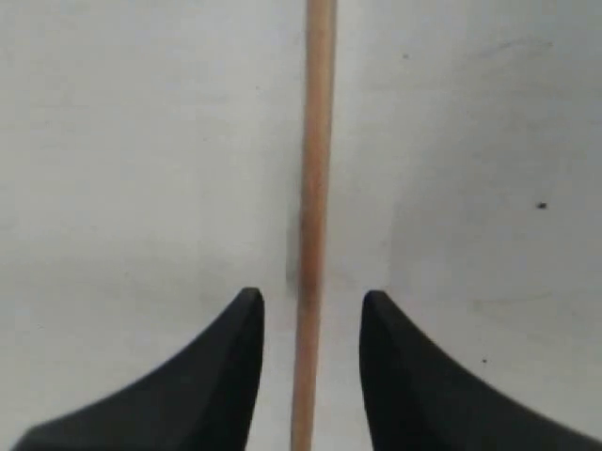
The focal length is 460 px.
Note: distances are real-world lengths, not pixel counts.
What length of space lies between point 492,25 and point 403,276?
0.071m

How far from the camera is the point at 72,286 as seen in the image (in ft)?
0.560

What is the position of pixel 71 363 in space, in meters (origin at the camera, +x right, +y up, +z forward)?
(-0.090, -0.062, 0.185)

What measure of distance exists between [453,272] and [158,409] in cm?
9.6

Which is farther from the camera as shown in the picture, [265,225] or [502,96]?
[265,225]

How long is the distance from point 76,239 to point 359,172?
0.336ft

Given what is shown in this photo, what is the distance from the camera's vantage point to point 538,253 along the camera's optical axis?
127 millimetres

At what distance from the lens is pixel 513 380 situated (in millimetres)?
141

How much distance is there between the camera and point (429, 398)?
0.070 metres

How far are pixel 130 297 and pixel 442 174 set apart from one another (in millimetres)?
115

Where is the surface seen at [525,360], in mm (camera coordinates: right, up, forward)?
(66, -45, 138)

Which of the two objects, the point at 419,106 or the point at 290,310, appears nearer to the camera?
the point at 419,106

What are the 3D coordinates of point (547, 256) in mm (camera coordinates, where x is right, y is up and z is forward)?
(67, -13, 126)

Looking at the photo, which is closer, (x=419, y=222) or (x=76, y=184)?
(x=419, y=222)

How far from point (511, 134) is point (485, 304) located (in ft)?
0.163

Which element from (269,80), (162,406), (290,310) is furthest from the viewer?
(290,310)

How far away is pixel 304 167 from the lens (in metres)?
0.134

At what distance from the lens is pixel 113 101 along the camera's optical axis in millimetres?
142

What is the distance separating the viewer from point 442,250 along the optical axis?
0.133 metres

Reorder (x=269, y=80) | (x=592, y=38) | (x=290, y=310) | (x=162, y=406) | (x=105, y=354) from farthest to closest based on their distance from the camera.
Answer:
(x=105, y=354) → (x=290, y=310) → (x=269, y=80) → (x=592, y=38) → (x=162, y=406)

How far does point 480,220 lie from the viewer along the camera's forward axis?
0.127m

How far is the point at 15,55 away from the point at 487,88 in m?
0.139

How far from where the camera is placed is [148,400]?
65 mm
